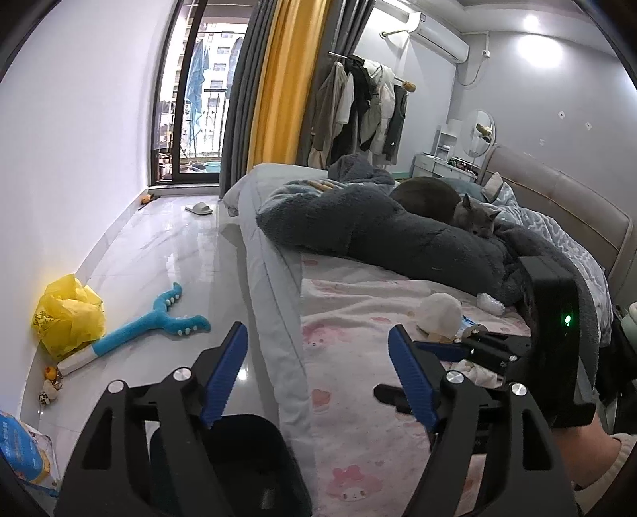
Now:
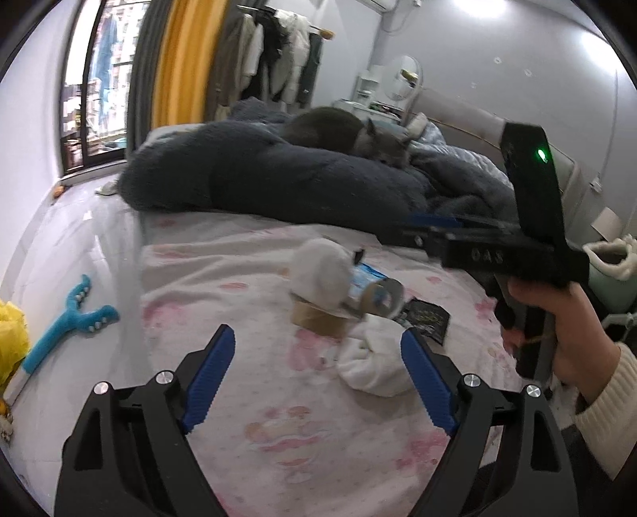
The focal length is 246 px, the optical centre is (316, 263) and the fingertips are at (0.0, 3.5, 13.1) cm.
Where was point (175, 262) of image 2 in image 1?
[333, 296]
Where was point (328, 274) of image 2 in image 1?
[448, 317]
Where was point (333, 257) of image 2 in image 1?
[453, 306]
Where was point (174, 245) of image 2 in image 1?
[328, 282]
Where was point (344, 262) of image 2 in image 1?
[459, 310]
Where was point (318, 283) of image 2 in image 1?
[441, 323]
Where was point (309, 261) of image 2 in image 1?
[436, 307]
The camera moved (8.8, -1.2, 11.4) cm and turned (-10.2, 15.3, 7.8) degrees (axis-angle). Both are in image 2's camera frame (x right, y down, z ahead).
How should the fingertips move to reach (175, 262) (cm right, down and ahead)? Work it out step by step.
Match in image 1: (333, 296)
Lens distortion: too large to triangulate
Estimated depth ~ 23.9 cm
Right of the camera ~ -15.6 cm
Down from the camera ~ -0.1 cm
From the fingertips = (right, down, depth) - fingertips = (-15.6, -0.1, 23.9) - (0.0, 3.5, 13.1) = (-15.6, -3.6, 10.8) cm
Would closing now pinch that exact spot? no
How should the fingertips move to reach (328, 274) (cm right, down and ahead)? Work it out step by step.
Match in image 1: (448, 317)
Lens distortion: too large to triangulate
Estimated depth ~ 21.7 cm
Right of the camera = (x - centre x) * depth / focal length = (328 - 316) * 21.7 / 246 = 1.1 cm
Down from the camera = (y - centre y) * depth / focal length = (274 - 263) * 21.7 / 246 = 1.0 cm
From the fingertips = (right, down, depth) - fingertips = (1.1, 1.0, 21.7) - (0.0, 3.5, 13.1) = (1.1, -2.5, 8.6) cm
Would closing now pinch that exact spot? no
